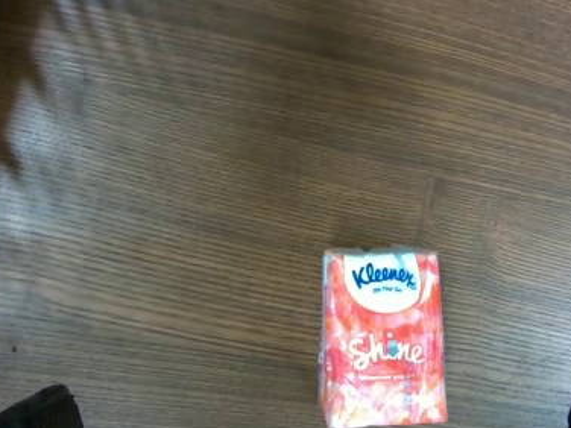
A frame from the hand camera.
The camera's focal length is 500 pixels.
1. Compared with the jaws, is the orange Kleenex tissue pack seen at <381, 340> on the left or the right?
right
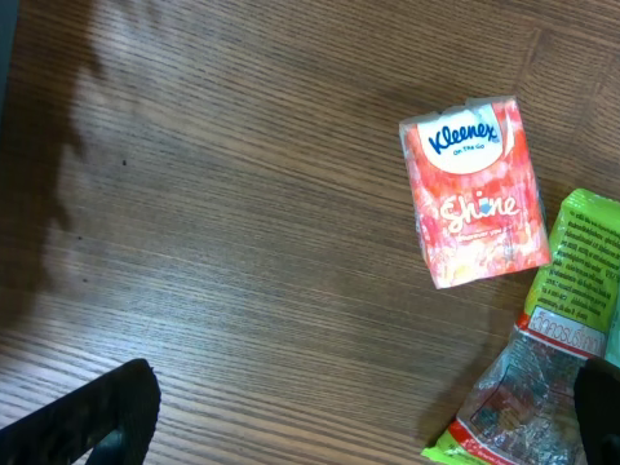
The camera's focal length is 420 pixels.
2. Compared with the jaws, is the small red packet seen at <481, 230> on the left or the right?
right
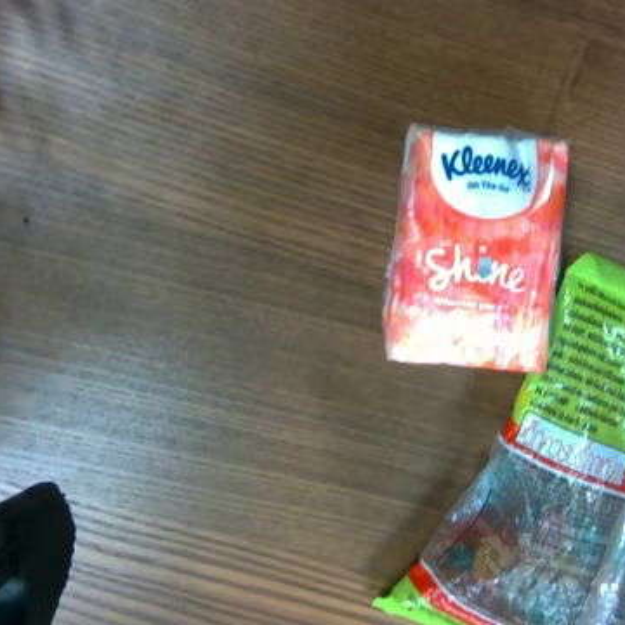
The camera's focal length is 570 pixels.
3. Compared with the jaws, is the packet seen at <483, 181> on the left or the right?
right
